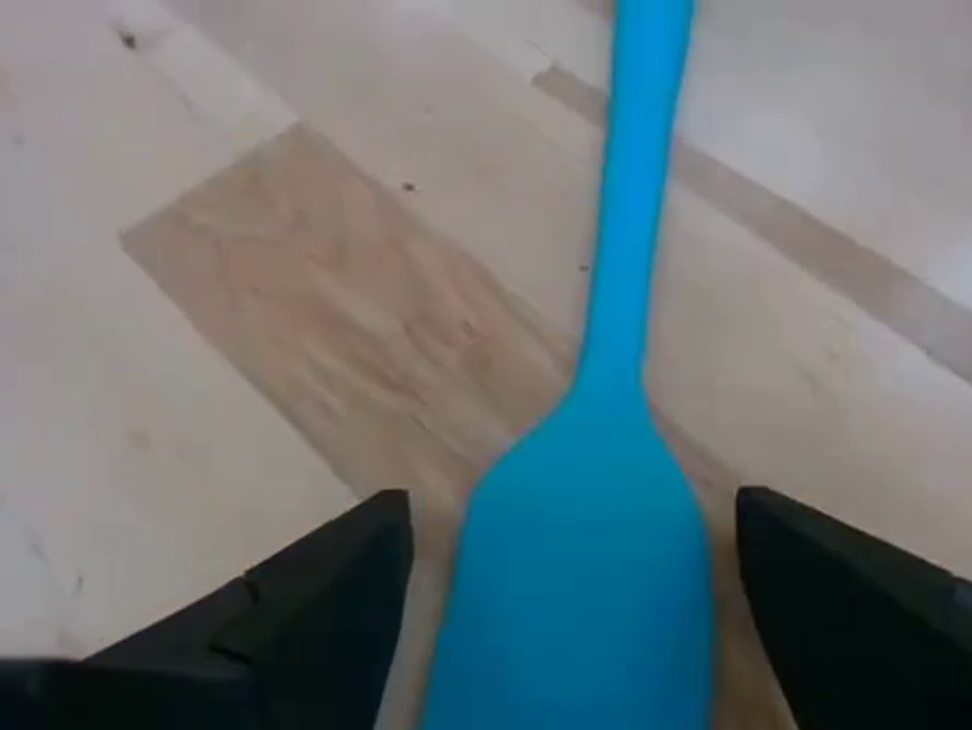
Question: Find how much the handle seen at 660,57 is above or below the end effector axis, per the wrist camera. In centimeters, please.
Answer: Up: 7.3 centimetres.

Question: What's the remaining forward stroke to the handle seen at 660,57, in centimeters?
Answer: 7.0 centimetres.

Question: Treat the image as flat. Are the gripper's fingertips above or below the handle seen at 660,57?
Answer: Below.

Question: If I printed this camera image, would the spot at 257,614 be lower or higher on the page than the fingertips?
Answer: Lower.

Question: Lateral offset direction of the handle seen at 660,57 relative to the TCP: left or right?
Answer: Right.

